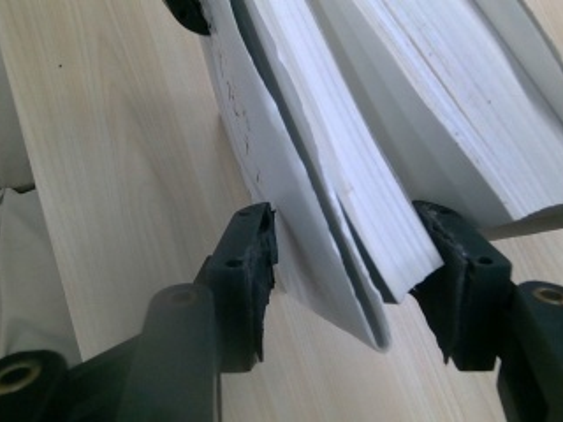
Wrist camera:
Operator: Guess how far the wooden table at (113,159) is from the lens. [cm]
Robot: 28.6 centimetres
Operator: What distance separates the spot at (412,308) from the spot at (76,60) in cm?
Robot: 31.2 centimetres
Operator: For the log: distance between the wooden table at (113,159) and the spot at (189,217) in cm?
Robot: 7.0 centimetres
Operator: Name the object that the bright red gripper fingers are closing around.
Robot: The gripper fingers are black, not red.
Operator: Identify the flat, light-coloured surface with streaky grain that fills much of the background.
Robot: It is a wooden or wood-look tabletop.
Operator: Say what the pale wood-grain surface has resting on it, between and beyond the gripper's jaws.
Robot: White books or stacks of bound paper are on the wood-grain surface.
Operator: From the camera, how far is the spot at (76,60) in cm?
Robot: 29.7 centimetres
